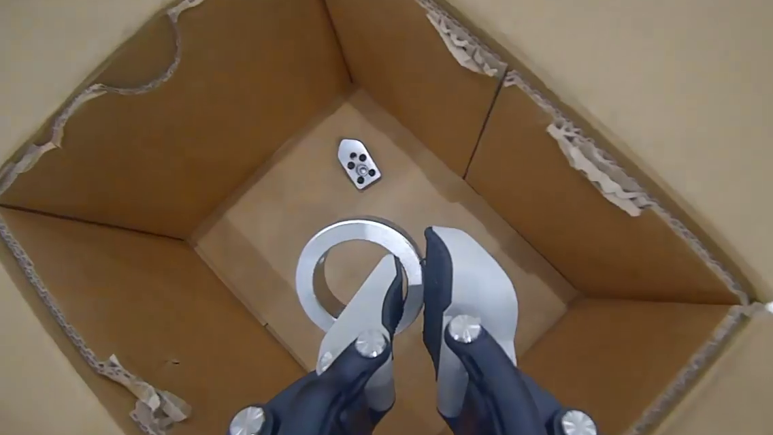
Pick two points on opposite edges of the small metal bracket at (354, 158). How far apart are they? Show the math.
True size ≈ 4.6 cm
Edges: (343, 138), (370, 184)
Apparent size = √((370 − 343)² + (184 − 138)²) = 53 px
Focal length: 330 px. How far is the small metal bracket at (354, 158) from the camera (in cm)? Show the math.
Distance from the camera = focal length × true size / apparent size = 330 × 4.6 / 53 = 28.6 cm
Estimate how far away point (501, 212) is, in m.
0.283
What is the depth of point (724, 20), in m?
0.111
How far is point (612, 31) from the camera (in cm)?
12.4
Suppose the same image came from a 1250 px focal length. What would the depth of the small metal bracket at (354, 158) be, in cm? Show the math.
Distance from the camera = focal length × true size / apparent size = 1250 × 4.6 / 53 = 108.5 cm
